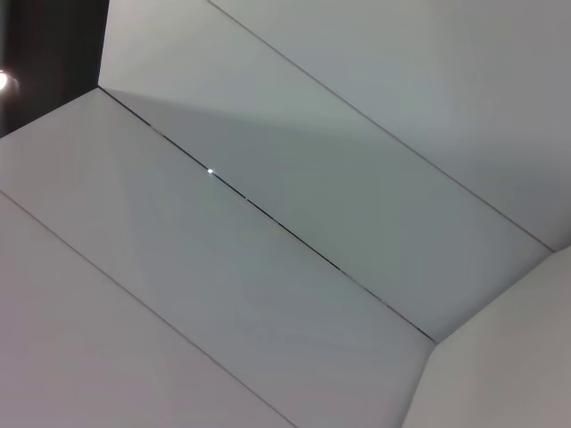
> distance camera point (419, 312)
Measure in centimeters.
Around 126.7 cm.
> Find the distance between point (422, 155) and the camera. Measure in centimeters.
I'd say 102.7 cm.
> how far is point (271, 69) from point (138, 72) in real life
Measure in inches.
It's about 14.1 in.
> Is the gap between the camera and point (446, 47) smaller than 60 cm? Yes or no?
no
